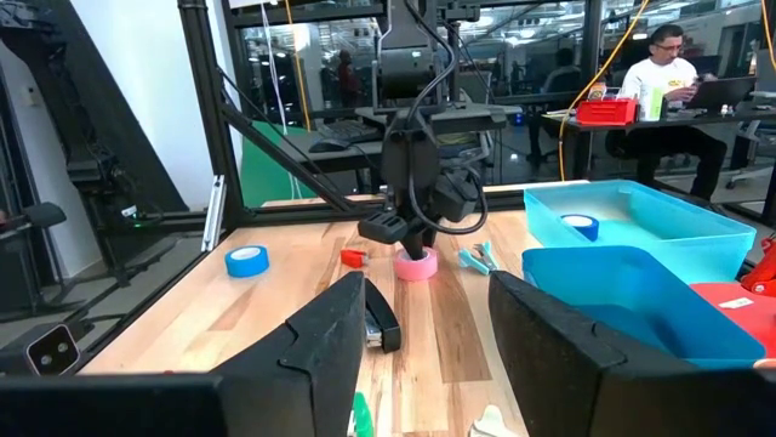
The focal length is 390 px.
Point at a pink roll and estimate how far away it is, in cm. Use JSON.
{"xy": [414, 271], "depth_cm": 52.0}
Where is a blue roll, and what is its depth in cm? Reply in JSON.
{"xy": [246, 259], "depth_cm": 56.2}
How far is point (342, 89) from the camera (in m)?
3.530
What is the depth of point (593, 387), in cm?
6.1
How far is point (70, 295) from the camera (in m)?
2.249
